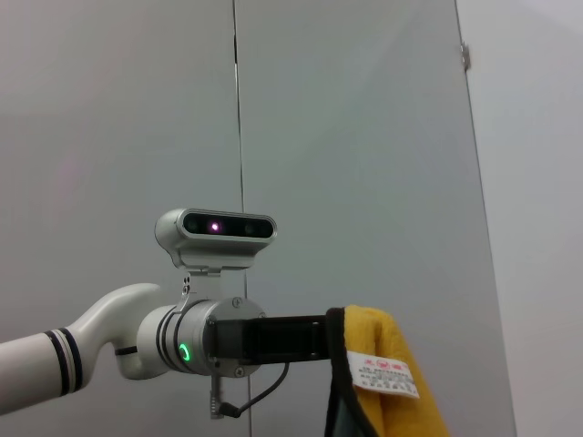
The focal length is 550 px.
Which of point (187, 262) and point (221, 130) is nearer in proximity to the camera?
point (187, 262)

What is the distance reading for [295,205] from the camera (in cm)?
83.7

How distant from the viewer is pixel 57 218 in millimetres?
743

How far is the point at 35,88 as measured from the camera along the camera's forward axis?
2.544ft

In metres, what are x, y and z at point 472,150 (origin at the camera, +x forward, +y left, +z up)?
(0.942, -0.296, 0.118)

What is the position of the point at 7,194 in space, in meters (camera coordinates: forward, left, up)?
(0.734, 0.382, 0.034)

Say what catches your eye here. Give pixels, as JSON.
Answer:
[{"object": "label", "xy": [378, 370]}]

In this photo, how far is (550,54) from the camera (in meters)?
0.79

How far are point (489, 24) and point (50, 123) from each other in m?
0.70

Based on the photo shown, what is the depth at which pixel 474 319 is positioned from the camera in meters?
0.86

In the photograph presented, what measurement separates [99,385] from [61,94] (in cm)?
40.3

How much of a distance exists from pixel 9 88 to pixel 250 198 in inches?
14.30

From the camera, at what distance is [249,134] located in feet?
2.77

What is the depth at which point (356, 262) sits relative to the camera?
0.84m

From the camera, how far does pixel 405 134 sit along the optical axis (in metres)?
0.92

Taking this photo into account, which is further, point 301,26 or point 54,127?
point 301,26

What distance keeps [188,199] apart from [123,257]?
0.12 metres
